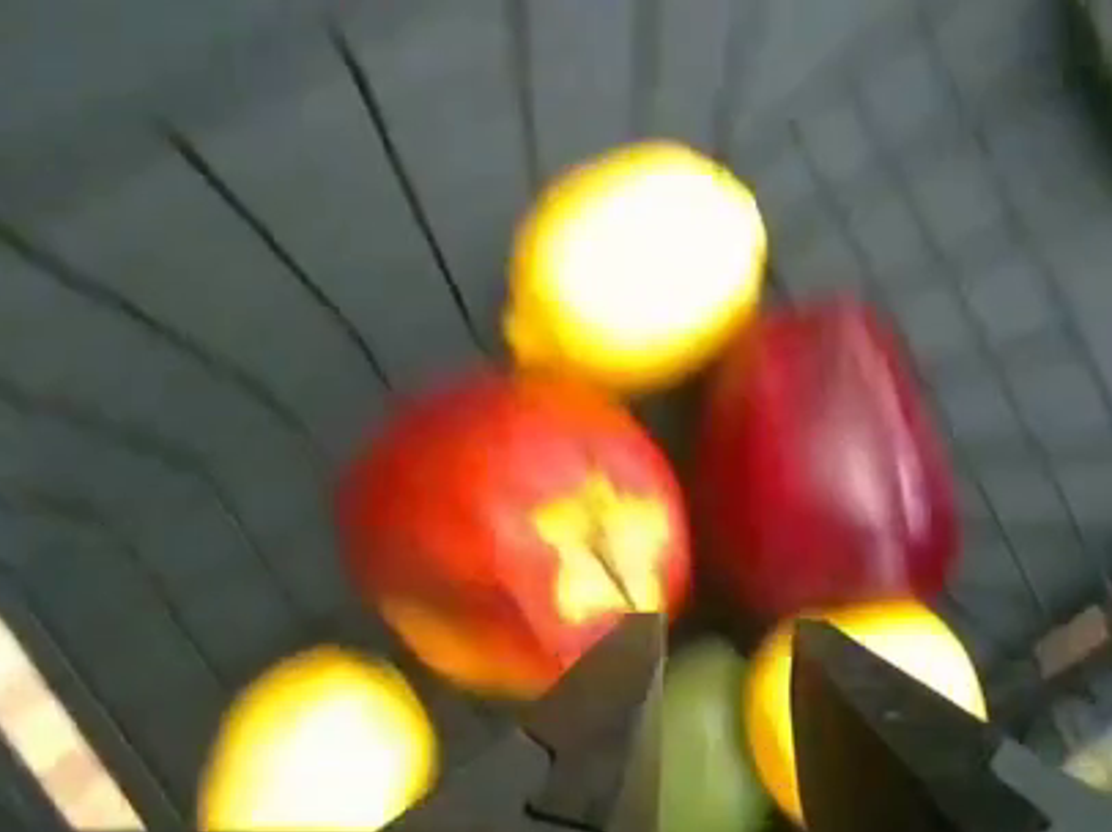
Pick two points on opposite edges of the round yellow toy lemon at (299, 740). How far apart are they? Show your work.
True span ~ 5.3 cm
Edges: (217, 740), (436, 740)
Apparent span = 436 - 217 = 219 px
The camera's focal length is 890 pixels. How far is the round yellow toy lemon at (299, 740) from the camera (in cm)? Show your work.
Distance = focal length * true span / apparent span = 890 * 5.3 / 219 = 21.5 cm
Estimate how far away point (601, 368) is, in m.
0.220
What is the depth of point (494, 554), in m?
0.170
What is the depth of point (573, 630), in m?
0.177
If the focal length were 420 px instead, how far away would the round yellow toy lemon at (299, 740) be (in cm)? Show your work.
Distance = focal length * true span / apparent span = 420 * 5.3 / 219 = 10.2 cm
